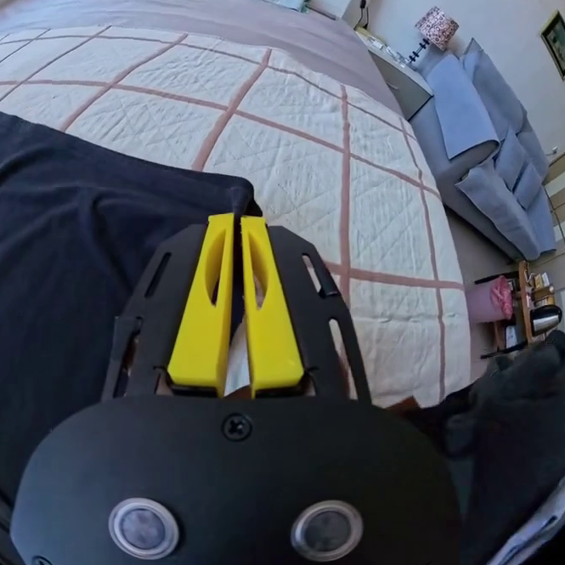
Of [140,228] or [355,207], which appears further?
[355,207]

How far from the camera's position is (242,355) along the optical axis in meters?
0.181

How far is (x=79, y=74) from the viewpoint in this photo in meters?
0.166

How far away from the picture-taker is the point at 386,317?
0.805ft

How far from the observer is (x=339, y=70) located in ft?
1.370

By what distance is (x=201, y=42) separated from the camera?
0.277m

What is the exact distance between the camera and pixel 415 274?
28.6cm

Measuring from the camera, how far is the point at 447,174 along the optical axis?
3.337ft

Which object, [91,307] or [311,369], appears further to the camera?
[91,307]

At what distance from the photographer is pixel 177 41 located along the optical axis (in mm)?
255

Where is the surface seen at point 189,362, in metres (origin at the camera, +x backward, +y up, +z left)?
(-0.063, -0.023, 0.025)

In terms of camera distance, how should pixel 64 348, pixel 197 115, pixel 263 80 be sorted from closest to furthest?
pixel 64 348, pixel 197 115, pixel 263 80

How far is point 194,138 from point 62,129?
0.525ft

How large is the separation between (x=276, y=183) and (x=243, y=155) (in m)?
0.050

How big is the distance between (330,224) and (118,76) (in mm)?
354

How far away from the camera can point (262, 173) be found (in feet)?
0.774

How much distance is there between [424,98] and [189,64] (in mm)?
1499

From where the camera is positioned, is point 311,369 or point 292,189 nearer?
point 311,369

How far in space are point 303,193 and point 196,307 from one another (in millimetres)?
215

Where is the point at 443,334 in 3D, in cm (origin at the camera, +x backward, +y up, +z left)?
(-28.1, -7.3, -21.5)

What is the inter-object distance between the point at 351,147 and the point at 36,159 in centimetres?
40.6

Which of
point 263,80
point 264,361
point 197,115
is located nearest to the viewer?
point 264,361

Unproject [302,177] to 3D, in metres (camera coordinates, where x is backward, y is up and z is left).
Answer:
(-0.258, 0.120, -0.025)
